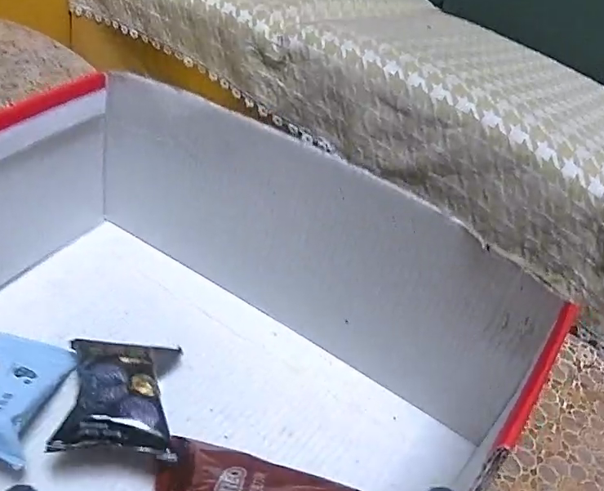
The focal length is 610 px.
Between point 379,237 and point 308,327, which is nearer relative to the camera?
point 379,237

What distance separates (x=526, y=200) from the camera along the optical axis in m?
0.811

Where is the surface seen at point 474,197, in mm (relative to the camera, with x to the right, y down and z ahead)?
(251, -75, 862)

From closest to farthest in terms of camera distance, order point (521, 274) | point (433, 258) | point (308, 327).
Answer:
point (521, 274), point (433, 258), point (308, 327)

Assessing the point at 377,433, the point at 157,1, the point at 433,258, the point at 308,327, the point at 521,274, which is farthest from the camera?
the point at 157,1

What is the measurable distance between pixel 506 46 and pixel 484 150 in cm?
48.2

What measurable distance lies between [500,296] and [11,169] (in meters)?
0.249

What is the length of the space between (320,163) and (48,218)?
0.166m

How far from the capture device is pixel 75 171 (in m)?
0.342

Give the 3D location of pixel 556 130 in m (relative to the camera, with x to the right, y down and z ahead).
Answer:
(0.366, -0.176, 0.815)

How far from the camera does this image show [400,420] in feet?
0.984

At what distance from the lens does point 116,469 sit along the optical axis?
249 millimetres

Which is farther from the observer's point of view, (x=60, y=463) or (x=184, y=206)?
(x=184, y=206)

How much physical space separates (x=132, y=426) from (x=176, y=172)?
15.1 centimetres

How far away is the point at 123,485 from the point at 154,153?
0.601 ft

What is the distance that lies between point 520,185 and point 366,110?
0.265 meters

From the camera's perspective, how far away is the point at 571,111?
920 millimetres

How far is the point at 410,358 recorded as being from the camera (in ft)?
0.972

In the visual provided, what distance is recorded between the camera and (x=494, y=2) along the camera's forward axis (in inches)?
51.31

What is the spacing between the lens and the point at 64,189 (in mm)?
338

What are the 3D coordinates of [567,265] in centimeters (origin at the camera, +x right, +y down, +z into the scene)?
(37.4, 1.7, 80.0)

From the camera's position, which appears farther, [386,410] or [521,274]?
[386,410]

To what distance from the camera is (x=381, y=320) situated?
0.299m
